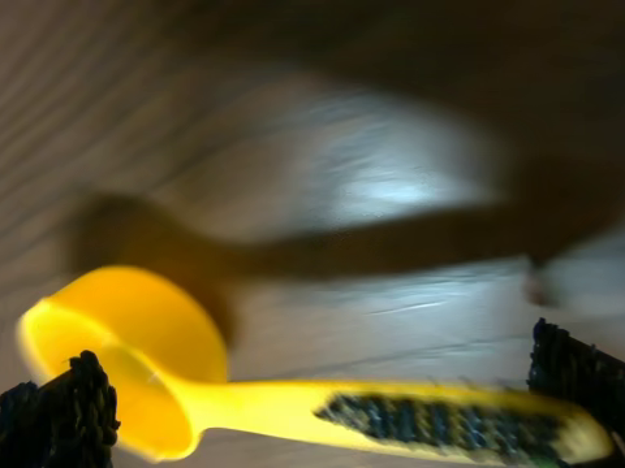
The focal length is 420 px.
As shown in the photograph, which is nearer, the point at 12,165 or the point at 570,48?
the point at 570,48

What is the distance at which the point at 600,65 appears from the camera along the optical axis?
0.08m

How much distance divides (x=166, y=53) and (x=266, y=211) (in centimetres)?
4.5

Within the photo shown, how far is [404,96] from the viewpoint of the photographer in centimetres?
9.0

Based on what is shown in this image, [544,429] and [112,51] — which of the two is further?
[112,51]

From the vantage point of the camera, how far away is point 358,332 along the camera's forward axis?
0.418 feet

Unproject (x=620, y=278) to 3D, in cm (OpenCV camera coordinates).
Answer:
(7.1, 1.0, 9.8)

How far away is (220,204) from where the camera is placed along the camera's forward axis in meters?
0.12

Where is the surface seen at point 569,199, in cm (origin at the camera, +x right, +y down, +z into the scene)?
(5.6, -0.8, 9.2)

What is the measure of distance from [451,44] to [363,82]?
19mm

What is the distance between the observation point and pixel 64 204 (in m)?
0.13

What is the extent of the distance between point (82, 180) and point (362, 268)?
8.7 centimetres

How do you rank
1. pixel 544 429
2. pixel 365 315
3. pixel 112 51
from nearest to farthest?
pixel 544 429, pixel 112 51, pixel 365 315

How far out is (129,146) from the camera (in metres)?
0.11

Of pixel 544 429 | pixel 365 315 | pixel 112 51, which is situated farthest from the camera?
pixel 365 315

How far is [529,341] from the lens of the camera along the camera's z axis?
114mm

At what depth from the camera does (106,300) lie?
0.12 m

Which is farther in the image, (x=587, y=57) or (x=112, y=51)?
(x=112, y=51)

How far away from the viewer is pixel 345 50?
0.09 metres

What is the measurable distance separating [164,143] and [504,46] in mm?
83

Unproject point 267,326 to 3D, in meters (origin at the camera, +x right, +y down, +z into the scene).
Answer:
(-0.015, 0.030, 0.137)

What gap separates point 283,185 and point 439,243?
0.04 m

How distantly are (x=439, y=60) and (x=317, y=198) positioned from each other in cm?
4.2
